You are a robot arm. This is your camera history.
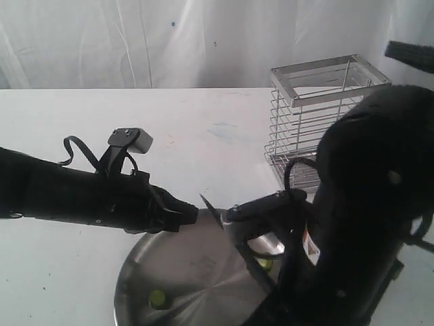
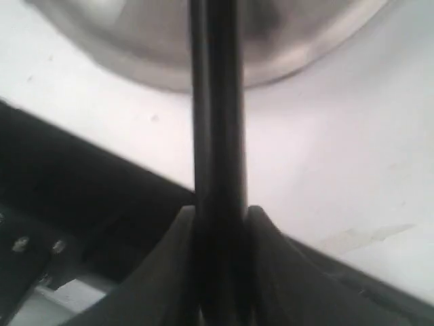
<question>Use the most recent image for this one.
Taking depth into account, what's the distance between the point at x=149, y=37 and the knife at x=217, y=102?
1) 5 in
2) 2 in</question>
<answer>1)</answer>
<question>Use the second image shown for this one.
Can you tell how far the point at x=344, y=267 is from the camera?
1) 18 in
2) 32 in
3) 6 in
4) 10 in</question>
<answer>4)</answer>
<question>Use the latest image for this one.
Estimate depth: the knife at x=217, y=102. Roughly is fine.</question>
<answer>4 in</answer>
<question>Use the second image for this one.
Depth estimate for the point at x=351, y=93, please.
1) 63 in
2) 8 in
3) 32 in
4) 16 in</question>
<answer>2)</answer>
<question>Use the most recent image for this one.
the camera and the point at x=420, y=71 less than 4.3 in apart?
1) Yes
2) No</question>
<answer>2)</answer>
